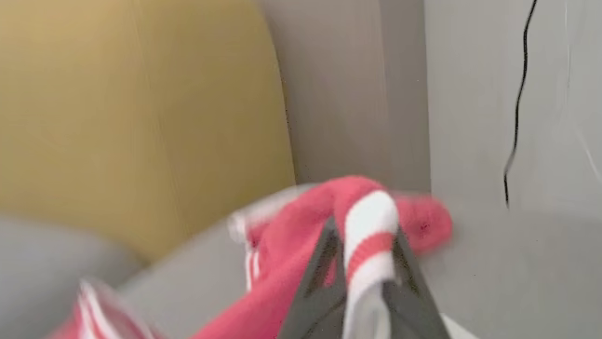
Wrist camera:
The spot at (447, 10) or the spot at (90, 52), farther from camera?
The farther one is the spot at (447, 10).

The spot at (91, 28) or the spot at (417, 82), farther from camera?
The farther one is the spot at (417, 82).

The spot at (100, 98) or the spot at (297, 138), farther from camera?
The farther one is the spot at (297, 138).

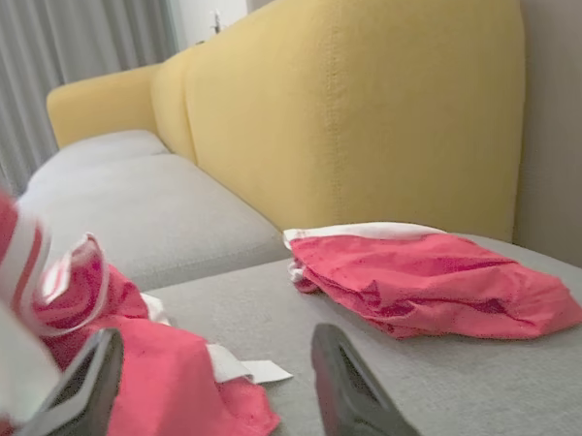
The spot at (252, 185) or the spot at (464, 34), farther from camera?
The farther one is the spot at (252, 185).

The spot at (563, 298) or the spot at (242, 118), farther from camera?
The farther one is the spot at (242, 118).

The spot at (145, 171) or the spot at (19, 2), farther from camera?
The farther one is the spot at (19, 2).

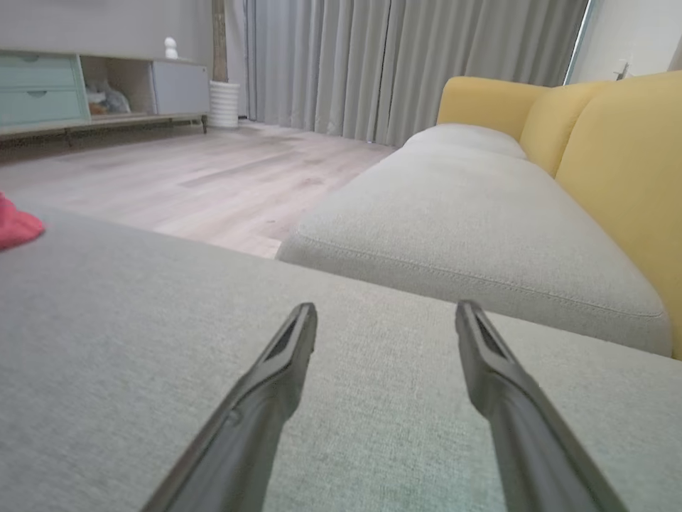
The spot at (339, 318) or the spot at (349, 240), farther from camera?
The farther one is the spot at (349, 240).

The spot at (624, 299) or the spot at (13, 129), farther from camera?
The farther one is the spot at (13, 129).

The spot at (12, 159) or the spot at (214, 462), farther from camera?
The farther one is the spot at (12, 159).

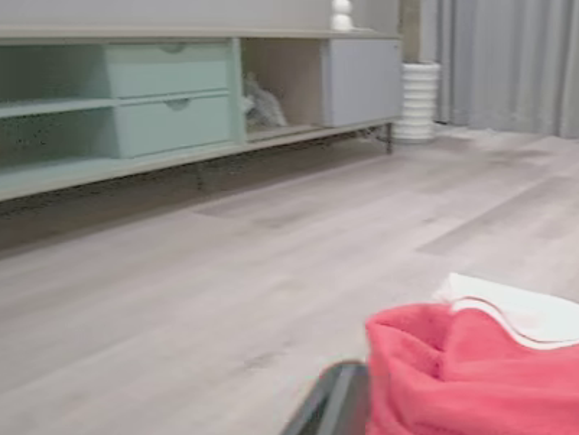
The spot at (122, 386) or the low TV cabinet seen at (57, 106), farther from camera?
The farther one is the low TV cabinet seen at (57, 106).

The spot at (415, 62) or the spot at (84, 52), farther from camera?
The farther one is the spot at (415, 62).

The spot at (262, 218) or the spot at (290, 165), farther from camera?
The farther one is the spot at (290, 165).

